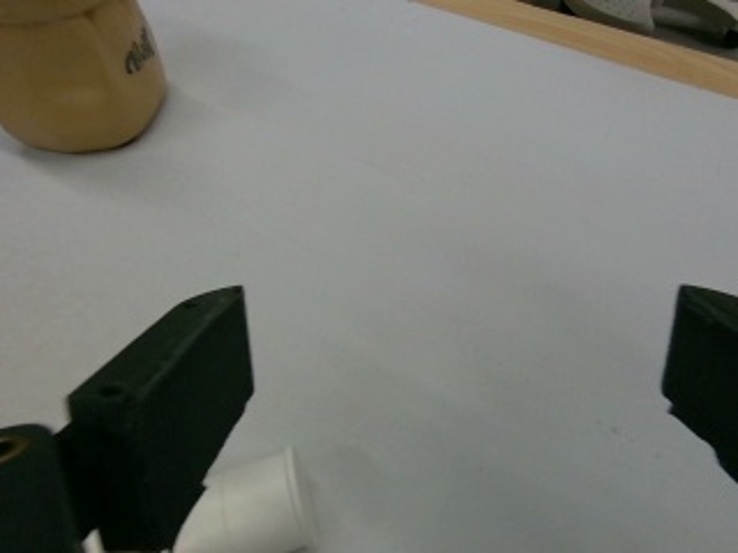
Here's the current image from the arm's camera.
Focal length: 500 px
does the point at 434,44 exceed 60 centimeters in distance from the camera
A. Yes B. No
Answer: B. No
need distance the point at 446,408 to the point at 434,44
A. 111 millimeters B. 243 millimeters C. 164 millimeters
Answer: B. 243 millimeters
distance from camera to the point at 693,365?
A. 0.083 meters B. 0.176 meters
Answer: A. 0.083 meters
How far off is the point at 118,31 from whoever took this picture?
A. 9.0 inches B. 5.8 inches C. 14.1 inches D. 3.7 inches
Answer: A. 9.0 inches
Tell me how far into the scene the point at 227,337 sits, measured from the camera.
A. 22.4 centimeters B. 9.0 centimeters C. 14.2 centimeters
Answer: B. 9.0 centimeters
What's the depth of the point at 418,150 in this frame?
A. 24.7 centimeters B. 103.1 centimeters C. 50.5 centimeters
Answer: A. 24.7 centimeters
